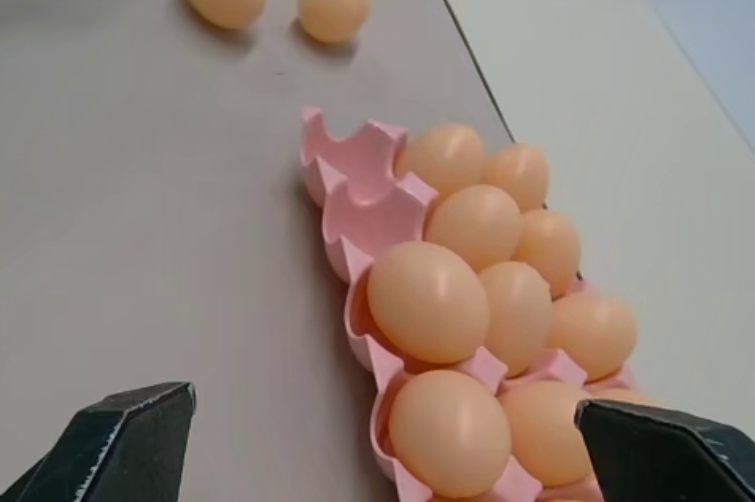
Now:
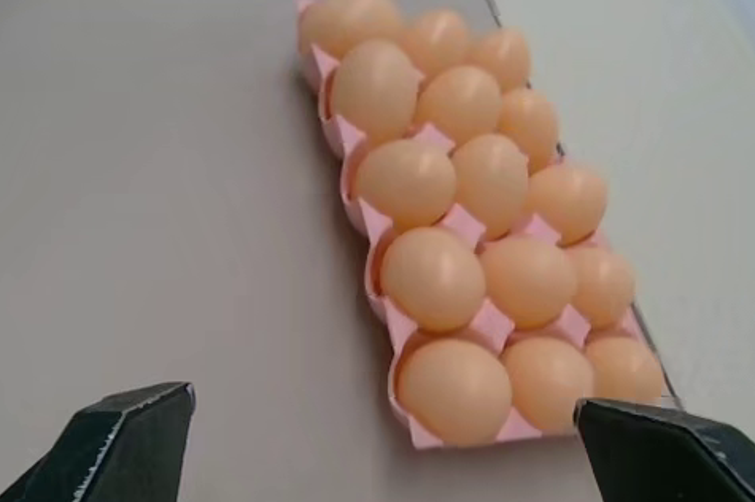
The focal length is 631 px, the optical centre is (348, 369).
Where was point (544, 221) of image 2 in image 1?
[568, 357]
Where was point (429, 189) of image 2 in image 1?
[446, 327]
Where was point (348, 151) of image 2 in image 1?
[354, 278]
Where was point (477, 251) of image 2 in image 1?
[499, 394]
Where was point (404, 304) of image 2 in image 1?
[416, 466]
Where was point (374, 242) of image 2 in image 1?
[382, 388]
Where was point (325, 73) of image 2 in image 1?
[329, 187]
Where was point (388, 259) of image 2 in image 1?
[398, 409]
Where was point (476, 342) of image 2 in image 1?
out of view
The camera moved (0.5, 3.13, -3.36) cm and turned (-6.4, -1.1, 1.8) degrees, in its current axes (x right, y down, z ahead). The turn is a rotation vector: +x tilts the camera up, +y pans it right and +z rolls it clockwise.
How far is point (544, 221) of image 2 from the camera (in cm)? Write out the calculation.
Same point in image 1: (568, 357)
Lens distortion: small
With the camera's turn undone = (568, 357) rotated by (6.4, 1.1, -1.8) degrees = (582, 278)
Shift in y = 278 - 221 = 57 px
Pixels from centre = 278 - 369 = -91 px
Depth = (focal length * move down - pixels from centre * move ahead) / shift = (631 * 3.13 - (-91) * (-3.36)) / 57 = (1975.03 - 305.76) / 57 = 1669.27 / 57 = 29.3 cm
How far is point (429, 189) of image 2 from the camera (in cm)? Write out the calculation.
Same point in image 1: (446, 327)
Lens distortion: small
With the camera's turn undone = (446, 327) rotated by (6.4, 1.1, -1.8) degrees = (457, 252)
Shift in y = 252 - 189 = 63 px
Pixels from centre = 252 - 369 = -117 px
Depth = (focal length * move down - pixels from centre * move ahead) / shift = (631 * 3.13 - (-117) * (-3.36)) / 63 = (1975.03 - 393.12) / 63 = 1581.91 / 63 = 25.1 cm
